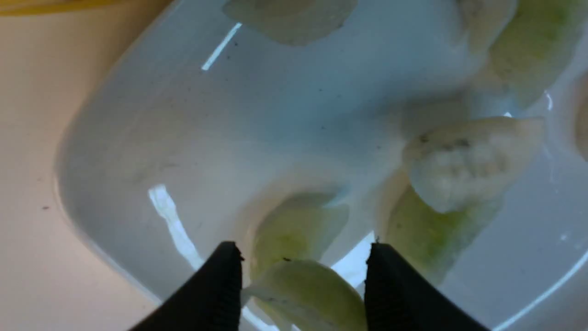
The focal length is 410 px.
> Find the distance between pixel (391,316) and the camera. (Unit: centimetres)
Approx. 9.3 centimetres.
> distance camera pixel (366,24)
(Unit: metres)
Approx. 0.134 metres.
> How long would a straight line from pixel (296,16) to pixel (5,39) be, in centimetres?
Approx. 9.0 centimetres.
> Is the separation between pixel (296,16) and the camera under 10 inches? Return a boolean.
True
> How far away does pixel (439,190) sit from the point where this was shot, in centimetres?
Approx. 14.2 centimetres.
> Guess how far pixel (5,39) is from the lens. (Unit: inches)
Approx. 5.0 inches.
